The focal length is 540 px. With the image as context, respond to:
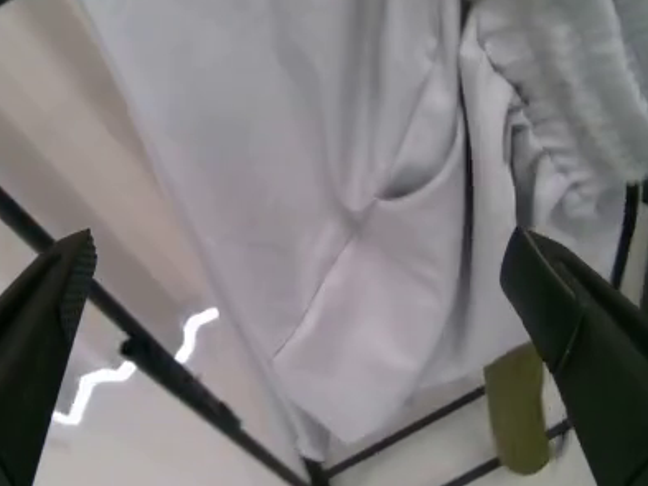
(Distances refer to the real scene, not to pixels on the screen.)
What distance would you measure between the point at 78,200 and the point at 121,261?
0.21m

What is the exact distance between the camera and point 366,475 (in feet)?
3.87

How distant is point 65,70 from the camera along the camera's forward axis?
1013mm

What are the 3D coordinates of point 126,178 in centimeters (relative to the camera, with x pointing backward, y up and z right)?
(-121.2, 15.0, -46.1)

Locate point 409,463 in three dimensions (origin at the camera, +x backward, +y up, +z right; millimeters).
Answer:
(-1172, -477, 182)

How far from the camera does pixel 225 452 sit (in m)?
1.31

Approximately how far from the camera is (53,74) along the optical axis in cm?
100.9

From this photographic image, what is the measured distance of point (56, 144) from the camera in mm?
1104

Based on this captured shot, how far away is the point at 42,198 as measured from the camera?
1.14m

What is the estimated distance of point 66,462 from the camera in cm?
144.6

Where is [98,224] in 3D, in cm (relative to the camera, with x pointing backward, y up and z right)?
(-126.4, 4.5, -55.4)

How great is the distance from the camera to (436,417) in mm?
1220

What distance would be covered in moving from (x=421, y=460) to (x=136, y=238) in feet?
2.81

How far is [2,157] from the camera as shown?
105.0 centimetres
